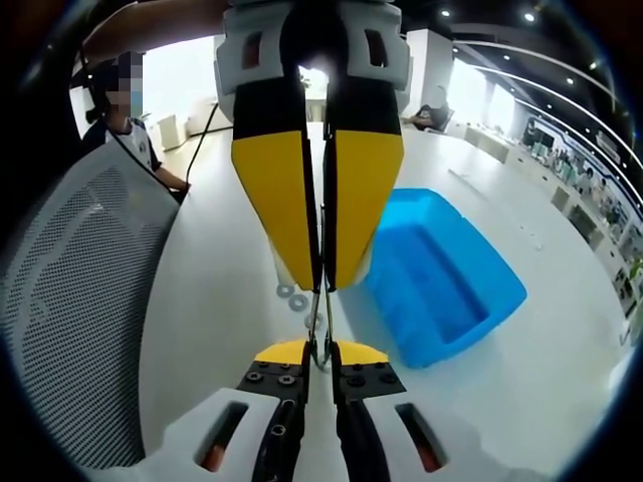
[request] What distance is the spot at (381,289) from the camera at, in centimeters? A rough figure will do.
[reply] 16
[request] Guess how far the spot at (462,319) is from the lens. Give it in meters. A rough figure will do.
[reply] 0.16
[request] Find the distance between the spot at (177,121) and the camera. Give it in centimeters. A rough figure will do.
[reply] 261
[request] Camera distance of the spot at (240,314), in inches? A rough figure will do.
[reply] 6
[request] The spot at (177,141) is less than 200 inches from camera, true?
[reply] yes
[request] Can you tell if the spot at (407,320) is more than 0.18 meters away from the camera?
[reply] no
